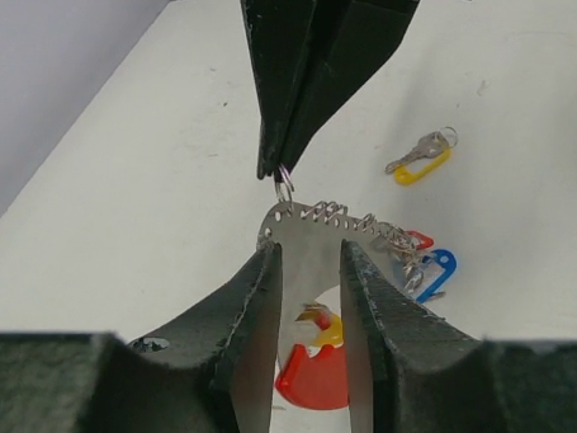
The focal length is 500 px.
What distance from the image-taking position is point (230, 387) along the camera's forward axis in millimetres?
69

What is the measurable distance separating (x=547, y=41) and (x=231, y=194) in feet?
0.991

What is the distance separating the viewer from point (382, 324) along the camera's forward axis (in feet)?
0.280

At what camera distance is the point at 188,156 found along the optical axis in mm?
522

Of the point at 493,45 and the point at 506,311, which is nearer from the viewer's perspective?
the point at 506,311

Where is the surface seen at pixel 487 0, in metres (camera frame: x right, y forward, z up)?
(0.190, 0.453, 0.205)

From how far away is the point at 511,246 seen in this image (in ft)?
1.030

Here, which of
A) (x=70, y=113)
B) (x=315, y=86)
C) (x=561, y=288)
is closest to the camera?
(x=315, y=86)

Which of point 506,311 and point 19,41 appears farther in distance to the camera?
point 19,41

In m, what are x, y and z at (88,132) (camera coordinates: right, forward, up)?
(-0.258, 0.648, 0.108)

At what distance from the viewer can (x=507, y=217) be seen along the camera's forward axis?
326 mm

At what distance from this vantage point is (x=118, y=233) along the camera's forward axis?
502mm

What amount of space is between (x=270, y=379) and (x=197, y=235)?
1.107 feet

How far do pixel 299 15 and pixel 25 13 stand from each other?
0.630m

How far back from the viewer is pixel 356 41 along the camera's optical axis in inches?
5.91

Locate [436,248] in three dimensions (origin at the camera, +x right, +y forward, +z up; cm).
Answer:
(10.2, 33.8, -2.2)

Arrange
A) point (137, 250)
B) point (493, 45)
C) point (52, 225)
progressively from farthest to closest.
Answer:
point (52, 225)
point (137, 250)
point (493, 45)

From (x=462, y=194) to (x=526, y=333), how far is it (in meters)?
0.108

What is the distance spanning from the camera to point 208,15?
0.691 meters

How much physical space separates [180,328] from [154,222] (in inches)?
16.45

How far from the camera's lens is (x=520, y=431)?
3.1 cm

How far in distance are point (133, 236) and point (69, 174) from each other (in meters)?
0.179
